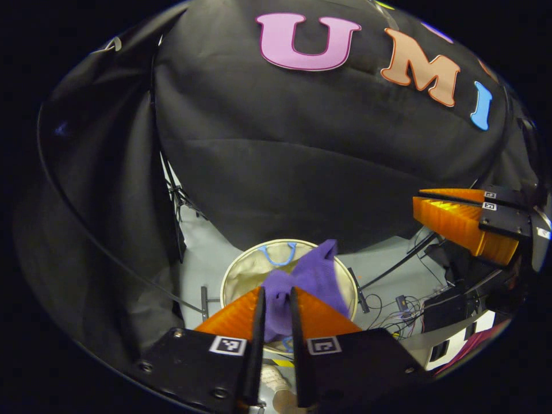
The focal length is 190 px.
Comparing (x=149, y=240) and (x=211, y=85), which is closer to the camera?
(x=211, y=85)

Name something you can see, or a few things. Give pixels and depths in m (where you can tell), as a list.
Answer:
- thin stand [173,190]: 0.550 m
- purple knit garment [314,270]
- round beige laundry hamper [233,276]

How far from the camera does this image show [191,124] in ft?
1.322

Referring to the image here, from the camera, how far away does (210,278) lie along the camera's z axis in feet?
2.210

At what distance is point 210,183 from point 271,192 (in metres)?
0.192

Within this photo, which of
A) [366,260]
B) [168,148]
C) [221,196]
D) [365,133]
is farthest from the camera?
[366,260]

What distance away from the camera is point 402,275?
2.334ft

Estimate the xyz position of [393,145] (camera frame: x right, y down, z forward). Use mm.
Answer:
(307, -185, 388)

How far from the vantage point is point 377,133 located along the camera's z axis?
372 mm

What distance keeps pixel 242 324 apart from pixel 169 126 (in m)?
0.548

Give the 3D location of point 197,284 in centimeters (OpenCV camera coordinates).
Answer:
(-32.9, 36.8, 65.3)

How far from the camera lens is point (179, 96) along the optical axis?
348 mm

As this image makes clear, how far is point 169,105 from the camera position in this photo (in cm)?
36.5

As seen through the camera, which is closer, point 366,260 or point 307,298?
point 307,298

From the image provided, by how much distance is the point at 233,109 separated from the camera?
36.9 cm

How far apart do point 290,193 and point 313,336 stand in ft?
1.597

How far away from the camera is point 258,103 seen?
356 millimetres

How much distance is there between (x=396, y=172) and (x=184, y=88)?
0.641 m
